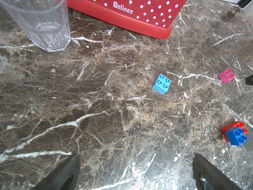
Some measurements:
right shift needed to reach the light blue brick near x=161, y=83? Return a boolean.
True

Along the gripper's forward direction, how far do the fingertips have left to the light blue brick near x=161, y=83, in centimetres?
18.3 cm

